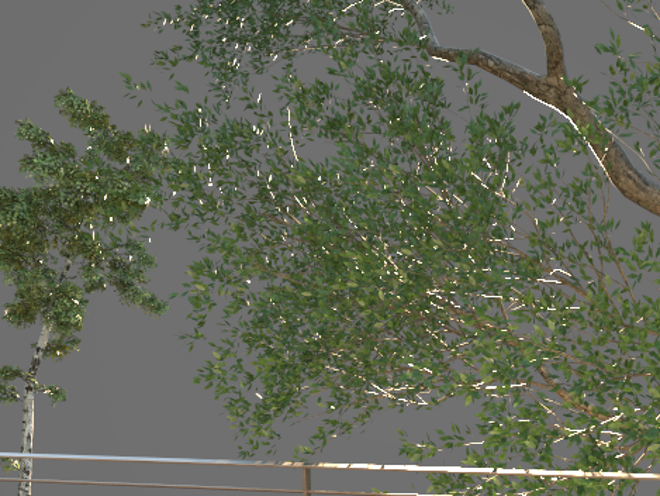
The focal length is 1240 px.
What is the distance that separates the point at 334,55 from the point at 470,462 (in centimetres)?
338

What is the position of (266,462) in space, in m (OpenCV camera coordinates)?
(-0.21, 0.72, 4.21)

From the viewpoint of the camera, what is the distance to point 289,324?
10.2m

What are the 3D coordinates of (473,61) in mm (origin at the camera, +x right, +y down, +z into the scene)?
(1305, -1690, 11284)

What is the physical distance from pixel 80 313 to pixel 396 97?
13358mm

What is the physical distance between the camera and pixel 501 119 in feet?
29.4

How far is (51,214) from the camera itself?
22.9m

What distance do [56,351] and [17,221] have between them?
2.54m

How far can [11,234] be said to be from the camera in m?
24.0

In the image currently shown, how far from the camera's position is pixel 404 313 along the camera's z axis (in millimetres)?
9672

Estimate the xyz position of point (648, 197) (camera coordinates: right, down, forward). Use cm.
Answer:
(289, -46, 1111)

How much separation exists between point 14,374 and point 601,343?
1707 cm

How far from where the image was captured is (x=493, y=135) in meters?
7.77

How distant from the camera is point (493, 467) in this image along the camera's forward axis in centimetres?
657

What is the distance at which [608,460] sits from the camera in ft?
21.2

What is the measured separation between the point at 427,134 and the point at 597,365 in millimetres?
1831

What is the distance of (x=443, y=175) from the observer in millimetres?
7401
